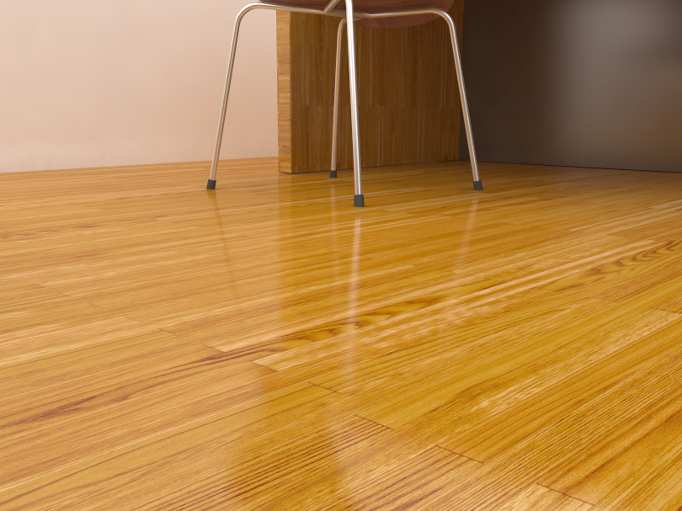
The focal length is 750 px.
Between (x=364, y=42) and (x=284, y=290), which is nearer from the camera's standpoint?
(x=284, y=290)

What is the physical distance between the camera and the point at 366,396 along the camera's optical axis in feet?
1.39

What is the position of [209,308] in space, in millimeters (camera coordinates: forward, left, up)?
(608, 108, -43)

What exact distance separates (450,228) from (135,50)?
1.46 meters

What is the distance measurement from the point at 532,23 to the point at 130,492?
2.08 metres

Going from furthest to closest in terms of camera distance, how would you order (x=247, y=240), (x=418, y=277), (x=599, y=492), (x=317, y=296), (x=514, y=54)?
(x=514, y=54) > (x=247, y=240) > (x=418, y=277) > (x=317, y=296) > (x=599, y=492)

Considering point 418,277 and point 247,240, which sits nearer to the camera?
point 418,277

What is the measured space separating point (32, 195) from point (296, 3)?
62cm

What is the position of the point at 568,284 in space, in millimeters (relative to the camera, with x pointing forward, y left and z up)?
(694, -211, -27)

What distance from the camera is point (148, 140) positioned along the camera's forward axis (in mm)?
2215

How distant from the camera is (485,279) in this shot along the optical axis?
28.2 inches

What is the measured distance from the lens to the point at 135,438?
367 mm

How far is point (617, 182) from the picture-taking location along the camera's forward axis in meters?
1.68

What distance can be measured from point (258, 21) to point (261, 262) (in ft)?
6.06

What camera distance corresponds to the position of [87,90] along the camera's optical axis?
206 cm

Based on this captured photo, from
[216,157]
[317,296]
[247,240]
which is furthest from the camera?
[216,157]

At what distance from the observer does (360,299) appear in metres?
0.64

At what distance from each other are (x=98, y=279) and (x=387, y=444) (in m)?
0.44

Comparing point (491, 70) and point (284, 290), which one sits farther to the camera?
point (491, 70)

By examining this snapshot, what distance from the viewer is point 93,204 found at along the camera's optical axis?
128 centimetres

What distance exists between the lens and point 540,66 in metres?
2.15

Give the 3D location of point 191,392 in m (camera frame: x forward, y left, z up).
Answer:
(0.43, 0.09, -0.08)

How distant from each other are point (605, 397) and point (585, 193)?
1.10 metres
